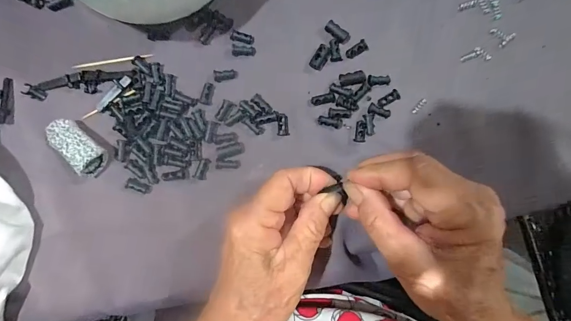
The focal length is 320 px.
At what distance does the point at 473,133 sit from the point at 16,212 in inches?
13.97

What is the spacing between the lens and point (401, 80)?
24.8 cm

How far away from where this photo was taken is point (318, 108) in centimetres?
24.8

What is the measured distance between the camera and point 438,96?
0.248 meters

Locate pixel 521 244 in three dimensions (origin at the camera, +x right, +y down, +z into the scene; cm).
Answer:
(31.5, 11.2, 42.4)

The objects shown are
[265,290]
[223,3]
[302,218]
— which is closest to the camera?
[265,290]

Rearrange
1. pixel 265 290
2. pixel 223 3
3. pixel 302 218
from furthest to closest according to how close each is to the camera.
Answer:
1. pixel 223 3
2. pixel 302 218
3. pixel 265 290

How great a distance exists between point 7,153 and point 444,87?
13.45 inches

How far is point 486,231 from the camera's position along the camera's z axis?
15.6 cm

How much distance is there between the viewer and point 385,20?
25.1cm

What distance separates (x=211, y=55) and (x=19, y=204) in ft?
0.606

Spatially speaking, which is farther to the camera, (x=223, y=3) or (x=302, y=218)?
(x=223, y=3)

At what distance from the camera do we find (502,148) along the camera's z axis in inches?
10.05

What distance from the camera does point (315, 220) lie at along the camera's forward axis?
201mm

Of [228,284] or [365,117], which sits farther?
[365,117]

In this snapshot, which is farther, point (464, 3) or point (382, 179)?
point (464, 3)

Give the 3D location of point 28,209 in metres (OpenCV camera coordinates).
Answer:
(-0.196, 0.038, 0.243)

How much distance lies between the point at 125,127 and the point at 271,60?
0.406ft

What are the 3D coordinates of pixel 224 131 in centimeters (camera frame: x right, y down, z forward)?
(-4.7, -2.2, 24.7)

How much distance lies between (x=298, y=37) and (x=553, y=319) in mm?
486

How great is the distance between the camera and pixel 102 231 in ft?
0.814

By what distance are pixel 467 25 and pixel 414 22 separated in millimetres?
41

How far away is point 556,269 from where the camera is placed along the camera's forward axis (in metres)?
0.415
